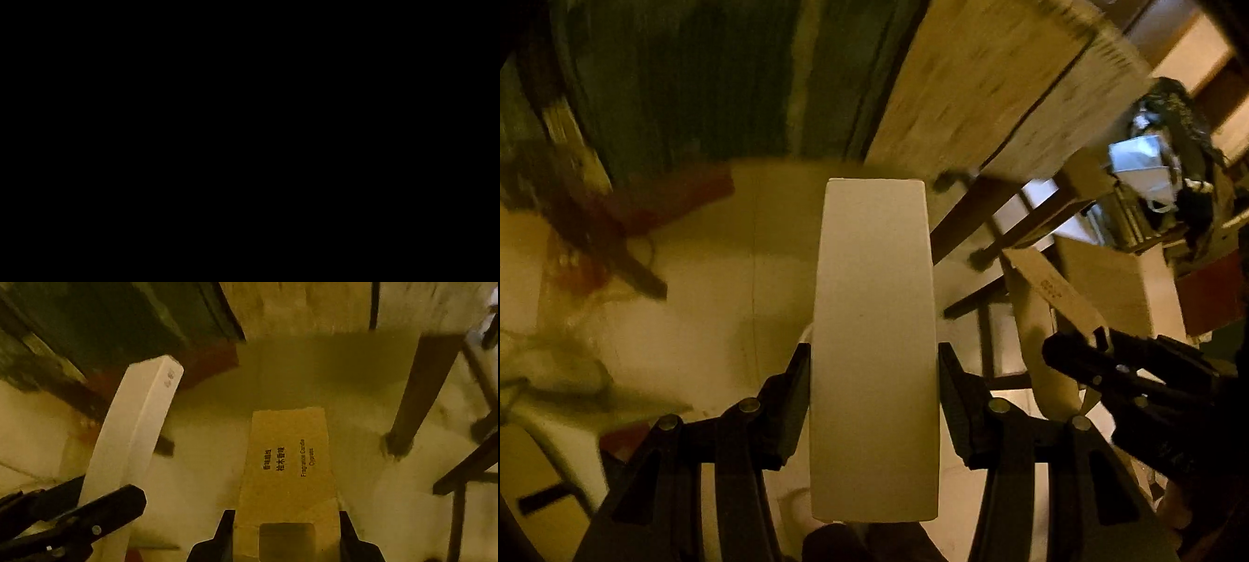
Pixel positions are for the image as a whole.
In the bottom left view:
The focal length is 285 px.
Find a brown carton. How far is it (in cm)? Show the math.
Position in the image: (288, 514)
Opposite edges: (234, 527), (339, 527)
Apparent span = 339 - 234 = 105 px
True span ~ 4.0 cm
Distance = focal length * true span / apparent span = 285 * 4.0 / 105 = 10.9 cm
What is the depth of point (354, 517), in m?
0.663
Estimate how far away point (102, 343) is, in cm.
26.6
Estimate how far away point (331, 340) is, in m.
0.839
